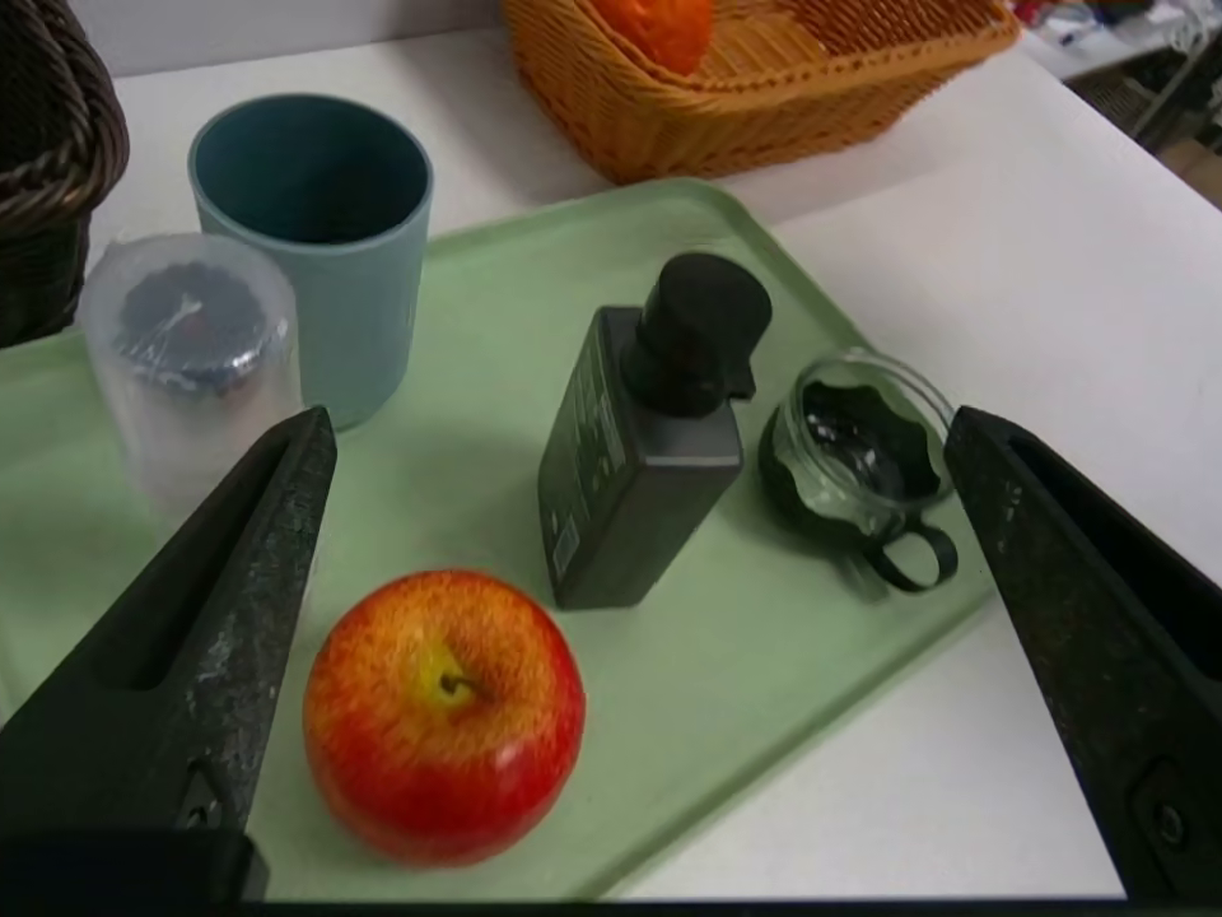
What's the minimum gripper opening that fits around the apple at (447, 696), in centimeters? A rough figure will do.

7

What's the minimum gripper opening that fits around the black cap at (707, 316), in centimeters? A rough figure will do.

3

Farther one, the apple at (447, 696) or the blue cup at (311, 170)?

blue cup

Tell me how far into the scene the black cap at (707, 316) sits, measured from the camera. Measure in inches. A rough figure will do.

8

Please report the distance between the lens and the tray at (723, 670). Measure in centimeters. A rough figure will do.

31

